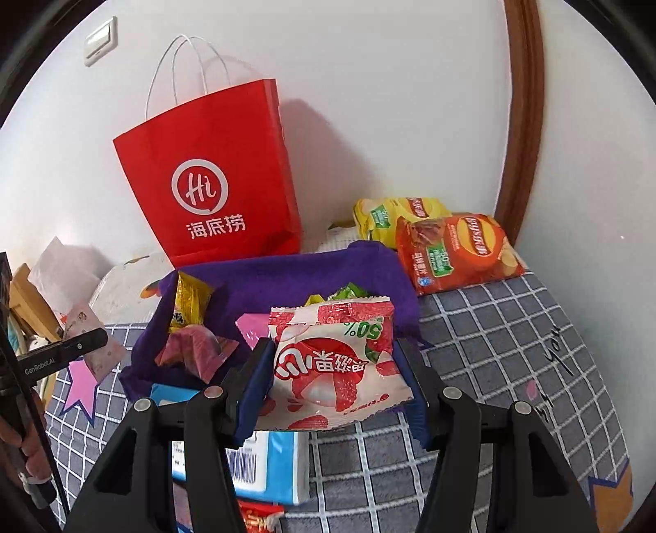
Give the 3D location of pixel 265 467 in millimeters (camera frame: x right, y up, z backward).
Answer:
(-49, -135, -139)

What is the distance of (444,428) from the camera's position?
0.198 ft

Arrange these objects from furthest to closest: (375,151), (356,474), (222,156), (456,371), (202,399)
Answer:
(375,151) → (222,156) → (456,371) → (356,474) → (202,399)

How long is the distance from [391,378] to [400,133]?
0.424 metres

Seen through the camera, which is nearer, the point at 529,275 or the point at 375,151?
the point at 529,275

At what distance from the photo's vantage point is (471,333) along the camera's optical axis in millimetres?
265

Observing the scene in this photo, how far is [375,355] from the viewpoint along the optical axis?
0.102 metres

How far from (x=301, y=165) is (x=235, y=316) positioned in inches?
10.71

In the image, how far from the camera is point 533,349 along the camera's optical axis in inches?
9.16

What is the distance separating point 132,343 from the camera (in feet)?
0.938

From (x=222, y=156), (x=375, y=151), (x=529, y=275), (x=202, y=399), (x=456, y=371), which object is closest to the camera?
(x=202, y=399)

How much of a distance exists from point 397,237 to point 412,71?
0.970 ft

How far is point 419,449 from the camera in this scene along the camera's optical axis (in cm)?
18.4

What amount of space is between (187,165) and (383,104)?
1.042ft

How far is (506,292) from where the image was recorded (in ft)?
0.993

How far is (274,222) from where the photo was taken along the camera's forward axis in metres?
0.335

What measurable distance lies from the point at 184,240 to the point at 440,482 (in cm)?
40.6

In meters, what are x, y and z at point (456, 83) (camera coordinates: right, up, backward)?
(0.222, 0.353, -0.311)

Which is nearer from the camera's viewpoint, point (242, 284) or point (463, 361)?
point (463, 361)

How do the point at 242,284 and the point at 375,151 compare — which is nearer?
the point at 242,284

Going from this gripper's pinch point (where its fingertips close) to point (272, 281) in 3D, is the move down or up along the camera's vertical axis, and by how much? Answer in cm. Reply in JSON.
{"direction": "up", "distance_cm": 3.3}

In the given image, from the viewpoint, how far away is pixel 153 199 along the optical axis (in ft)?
0.917

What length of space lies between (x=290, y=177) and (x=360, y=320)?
1.089 feet

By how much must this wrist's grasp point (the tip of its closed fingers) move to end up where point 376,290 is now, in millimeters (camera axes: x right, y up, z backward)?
(52, 22, -180)

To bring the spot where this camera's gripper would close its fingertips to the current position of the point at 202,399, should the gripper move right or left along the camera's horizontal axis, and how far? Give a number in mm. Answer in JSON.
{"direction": "left", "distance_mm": 43}

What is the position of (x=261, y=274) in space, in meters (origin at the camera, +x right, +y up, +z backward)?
(-0.102, 0.007, -0.349)

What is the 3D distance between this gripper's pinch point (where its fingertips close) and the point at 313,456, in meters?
0.142
